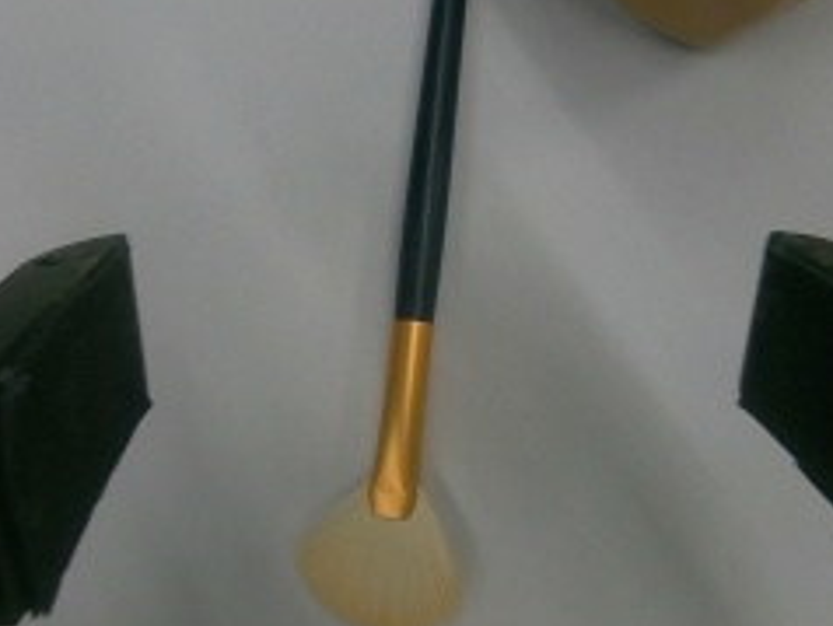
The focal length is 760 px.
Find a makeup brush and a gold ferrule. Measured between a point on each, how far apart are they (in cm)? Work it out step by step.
Makeup brush: pixel (379, 568), depth ≈ 13.4 cm
Gold ferrule: pixel (400, 445), depth ≈ 13.7 cm
Gap in the image plane ≈ 2.1 cm
Depth gap = 13.7 - 13.4 = 0.3 cm
Straight-line distance = sqrt(gap in the image plane^2 + depth gap^2) = sqrt(2.1^2 + 0.3^2) = 2.1 cm
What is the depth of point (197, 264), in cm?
14.7
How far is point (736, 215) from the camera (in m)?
0.145
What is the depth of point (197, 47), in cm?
15.1
